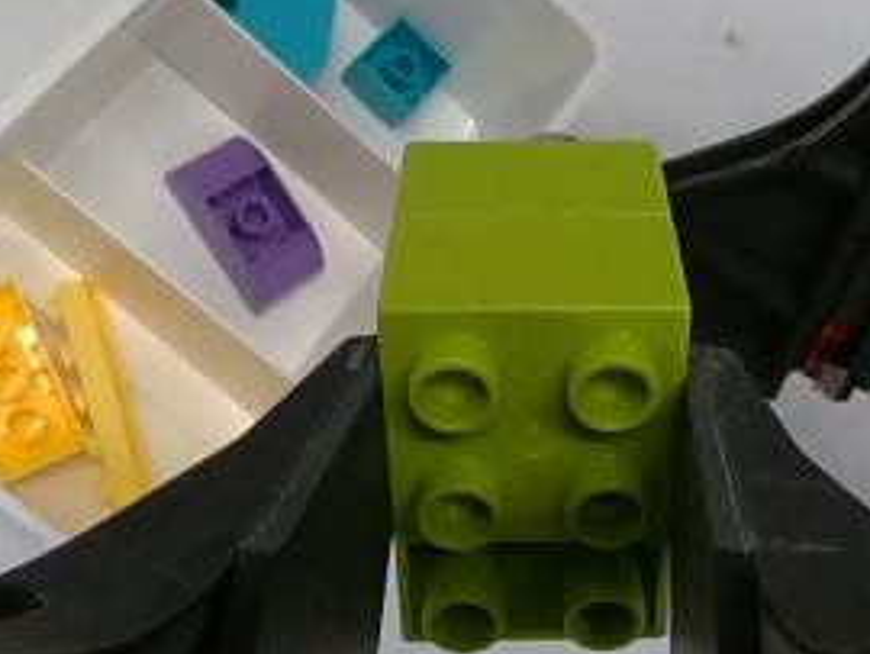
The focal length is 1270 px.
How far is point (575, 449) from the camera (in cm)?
13.5
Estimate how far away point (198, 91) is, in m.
0.501
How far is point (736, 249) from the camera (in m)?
0.344
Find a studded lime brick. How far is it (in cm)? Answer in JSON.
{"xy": [533, 301], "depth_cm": 12.8}
